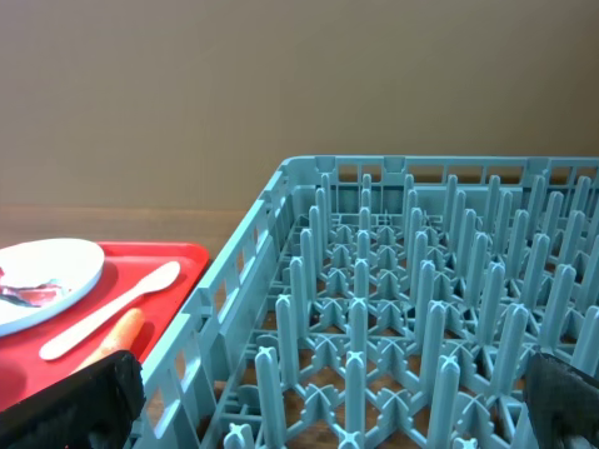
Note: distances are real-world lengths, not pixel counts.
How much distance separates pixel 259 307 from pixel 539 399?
32.4 cm

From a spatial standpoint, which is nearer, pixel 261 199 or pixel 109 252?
pixel 261 199

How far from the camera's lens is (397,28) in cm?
50.6

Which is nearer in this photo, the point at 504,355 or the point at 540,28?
the point at 504,355

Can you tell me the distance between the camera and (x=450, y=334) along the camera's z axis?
360 mm

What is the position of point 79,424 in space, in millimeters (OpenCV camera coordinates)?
(-40, 36, 76)

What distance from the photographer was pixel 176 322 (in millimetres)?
258

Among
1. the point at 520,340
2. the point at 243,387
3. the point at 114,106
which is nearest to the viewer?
the point at 520,340

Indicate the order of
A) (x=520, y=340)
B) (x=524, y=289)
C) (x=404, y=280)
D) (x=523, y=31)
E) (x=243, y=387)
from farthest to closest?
(x=523, y=31) > (x=404, y=280) > (x=524, y=289) > (x=243, y=387) > (x=520, y=340)

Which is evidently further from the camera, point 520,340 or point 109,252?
point 109,252

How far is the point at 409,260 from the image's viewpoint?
0.438m

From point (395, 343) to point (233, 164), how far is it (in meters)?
0.393

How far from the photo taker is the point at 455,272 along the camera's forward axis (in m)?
0.428

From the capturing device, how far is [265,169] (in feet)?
2.057

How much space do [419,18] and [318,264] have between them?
33.4 cm

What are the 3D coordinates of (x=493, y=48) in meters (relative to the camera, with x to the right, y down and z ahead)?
(0.247, -0.224, 0.494)

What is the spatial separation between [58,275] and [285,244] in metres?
0.266

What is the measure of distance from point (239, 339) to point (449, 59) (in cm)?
42.9

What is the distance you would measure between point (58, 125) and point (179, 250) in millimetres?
319

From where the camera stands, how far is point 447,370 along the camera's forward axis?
22.1cm

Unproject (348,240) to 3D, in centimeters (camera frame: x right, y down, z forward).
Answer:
(6.2, 2.0, 50.6)

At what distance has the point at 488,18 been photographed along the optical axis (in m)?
0.480

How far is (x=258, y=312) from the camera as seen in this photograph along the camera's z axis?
1.289 ft
